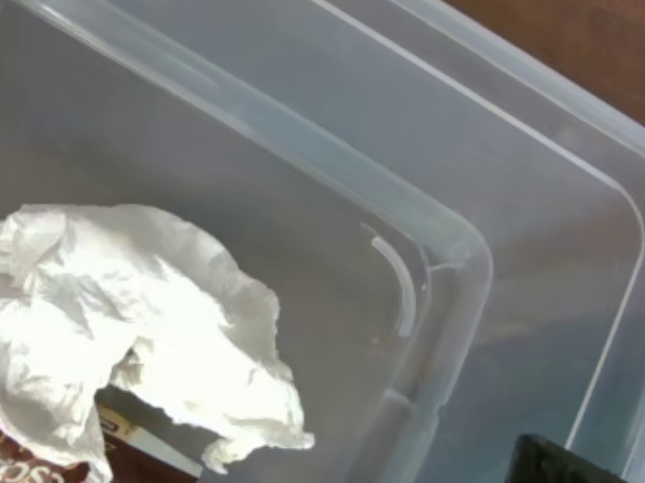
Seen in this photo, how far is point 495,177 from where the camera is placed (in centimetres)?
20.7

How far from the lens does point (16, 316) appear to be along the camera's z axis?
0.547 feet

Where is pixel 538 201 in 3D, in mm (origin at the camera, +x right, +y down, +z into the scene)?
(63, -12, 203)

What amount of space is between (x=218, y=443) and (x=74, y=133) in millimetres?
125

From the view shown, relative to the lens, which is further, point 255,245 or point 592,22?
point 592,22

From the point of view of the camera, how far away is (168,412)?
18.8 cm

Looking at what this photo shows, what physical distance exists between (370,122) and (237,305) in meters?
0.079

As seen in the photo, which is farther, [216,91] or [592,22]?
[592,22]

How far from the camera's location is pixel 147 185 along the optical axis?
229 millimetres

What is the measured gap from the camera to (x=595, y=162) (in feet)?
0.580

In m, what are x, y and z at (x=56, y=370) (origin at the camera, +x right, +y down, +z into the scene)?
(-0.077, 0.038, 0.171)

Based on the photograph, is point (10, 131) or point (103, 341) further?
point (10, 131)

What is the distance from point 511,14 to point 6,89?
0.221 m

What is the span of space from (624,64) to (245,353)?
0.235 metres

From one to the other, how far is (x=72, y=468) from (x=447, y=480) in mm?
123

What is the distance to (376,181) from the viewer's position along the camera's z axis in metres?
0.251

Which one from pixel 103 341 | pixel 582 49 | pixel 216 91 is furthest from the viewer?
pixel 582 49

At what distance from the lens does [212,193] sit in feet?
0.773

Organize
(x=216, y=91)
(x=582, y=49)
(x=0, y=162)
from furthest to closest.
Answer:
(x=582, y=49) > (x=216, y=91) > (x=0, y=162)

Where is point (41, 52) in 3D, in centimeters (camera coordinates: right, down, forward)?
(-10.9, -7.4, 22.8)

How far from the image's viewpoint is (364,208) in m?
0.251

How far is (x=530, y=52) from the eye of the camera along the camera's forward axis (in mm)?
298

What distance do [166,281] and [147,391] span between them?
0.134 ft
